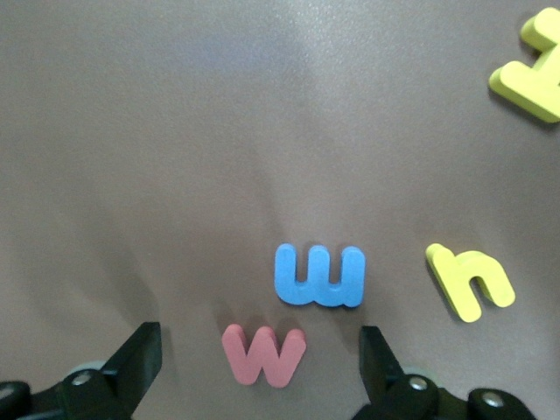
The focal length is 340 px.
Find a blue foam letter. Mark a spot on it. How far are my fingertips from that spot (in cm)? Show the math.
Where the fingertips would meet: pixel (261, 342), depth ≈ 16.4 cm
Blue foam letter: pixel (346, 292), depth ≈ 13.7 cm
Forward = object depth - fingertip depth = 13.7 - 16.4 = -2.7 cm
Right of the fingertips ≈ 3.6 cm
Down from the fingertips ≈ -3.0 cm
Total distance = √(forward² + right² + down²) = √((-2.7)² + 3.6² + (-3.0)²) = 5.4 cm
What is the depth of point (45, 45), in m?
0.137
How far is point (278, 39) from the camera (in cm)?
13.2
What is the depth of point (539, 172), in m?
0.134
